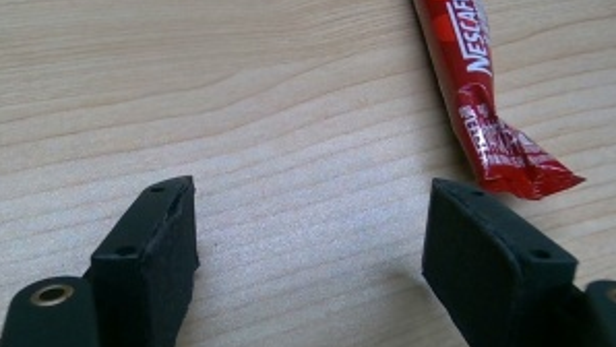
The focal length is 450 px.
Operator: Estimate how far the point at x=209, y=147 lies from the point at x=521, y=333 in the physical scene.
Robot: approximately 86 mm
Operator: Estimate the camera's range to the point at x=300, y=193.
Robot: approximately 119 mm
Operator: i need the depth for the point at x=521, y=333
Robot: approximately 68 mm
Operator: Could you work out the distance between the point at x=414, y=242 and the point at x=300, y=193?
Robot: approximately 32 mm
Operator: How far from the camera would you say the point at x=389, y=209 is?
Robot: approximately 121 mm
